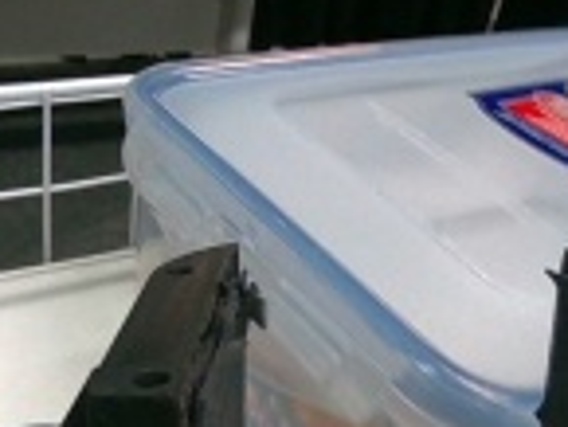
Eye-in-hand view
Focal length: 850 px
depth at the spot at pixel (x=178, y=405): 7.2 cm.
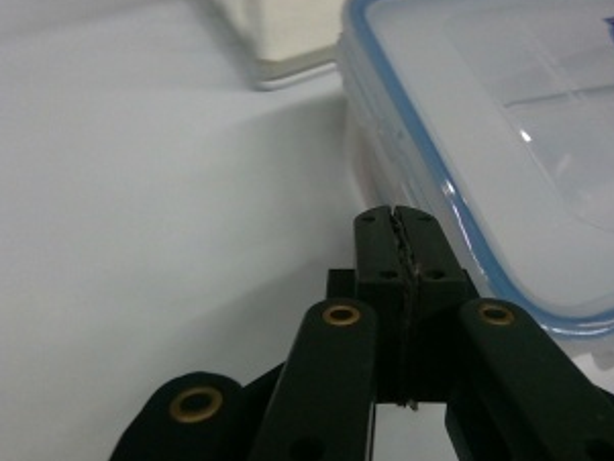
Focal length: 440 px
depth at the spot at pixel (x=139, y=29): 22.8 cm.
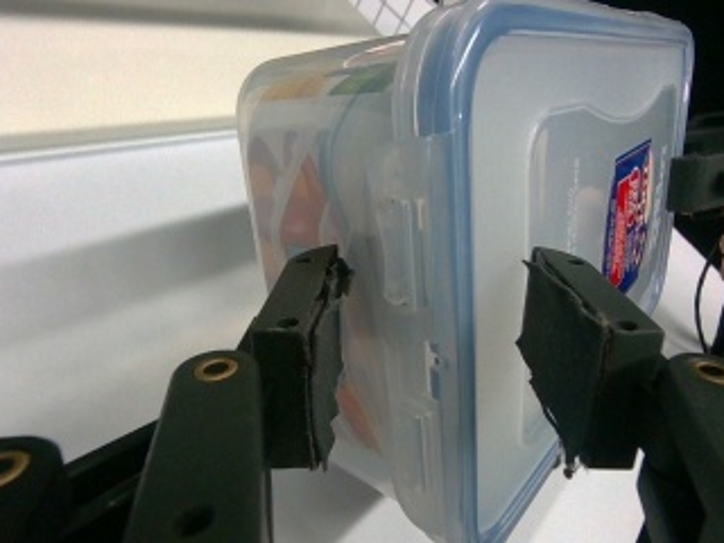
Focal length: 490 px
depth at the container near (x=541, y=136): 11.7 cm.
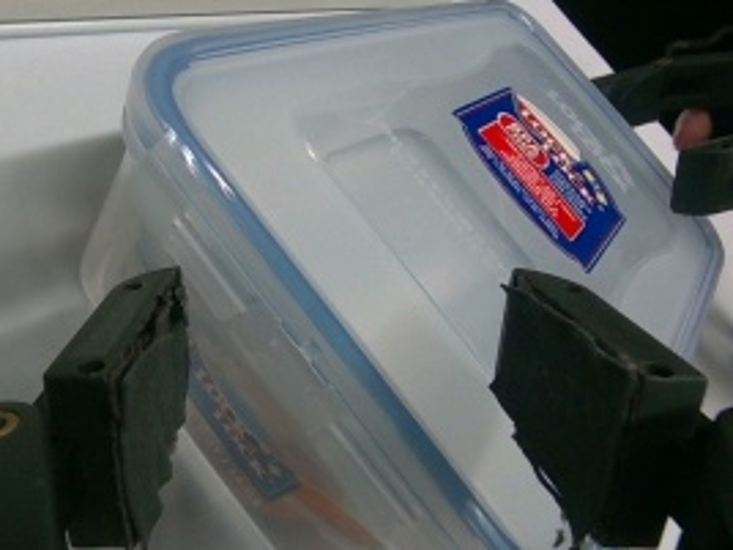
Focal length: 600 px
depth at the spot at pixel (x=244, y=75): 12.6 cm.
